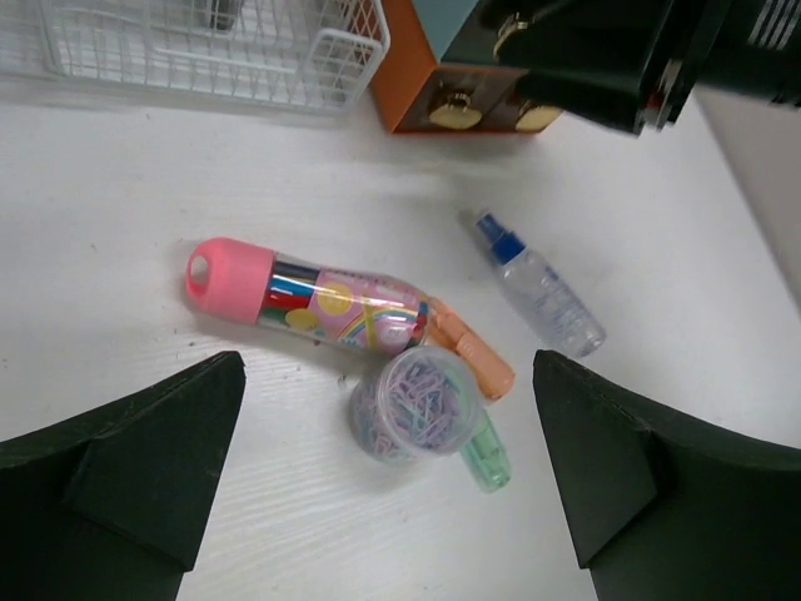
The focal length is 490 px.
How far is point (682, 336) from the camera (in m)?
0.450
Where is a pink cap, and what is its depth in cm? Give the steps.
Position in the image: (229, 293)
Endpoints: (216, 314), (237, 241)
Span in pixels = sqrt((237 - 216)^2 + (314 - 241)^2) = 76 px
Real span ≈ 4.0 cm
Distance = focal length * real span / span in pixels = 490 * 4.0 / 76 = 25.8 cm
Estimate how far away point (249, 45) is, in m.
0.354
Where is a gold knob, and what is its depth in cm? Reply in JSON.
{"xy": [452, 112], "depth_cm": 36.3}
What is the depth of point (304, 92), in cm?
36.1
